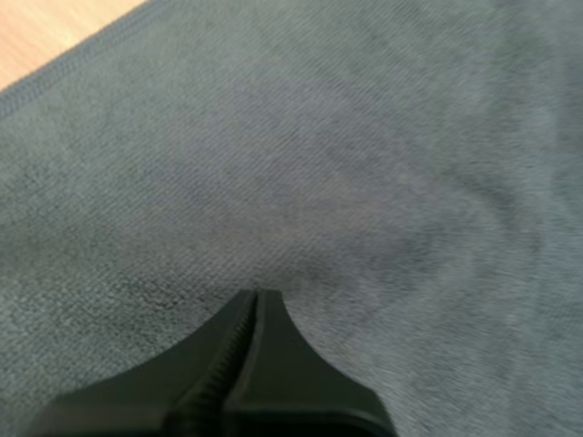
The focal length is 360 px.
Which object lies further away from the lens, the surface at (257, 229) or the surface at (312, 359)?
The surface at (257, 229) is further away.

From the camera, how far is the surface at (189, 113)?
The surface at (189, 113) sits about 6.1 inches away.

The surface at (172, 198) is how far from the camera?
About 5.8 inches.

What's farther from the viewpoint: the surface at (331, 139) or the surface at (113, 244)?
The surface at (331, 139), it's more distant.

